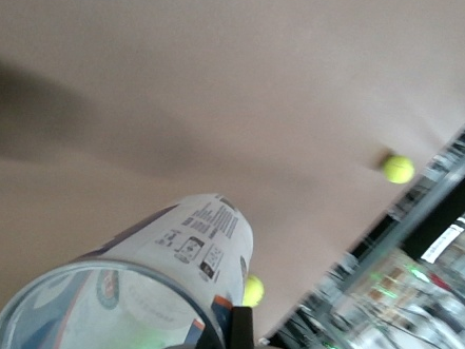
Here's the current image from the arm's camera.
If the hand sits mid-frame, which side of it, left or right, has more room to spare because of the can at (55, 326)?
Right
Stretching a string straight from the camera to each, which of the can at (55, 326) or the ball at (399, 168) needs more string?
The ball
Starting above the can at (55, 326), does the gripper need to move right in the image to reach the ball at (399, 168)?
Yes
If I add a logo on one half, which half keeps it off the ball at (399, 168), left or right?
Left
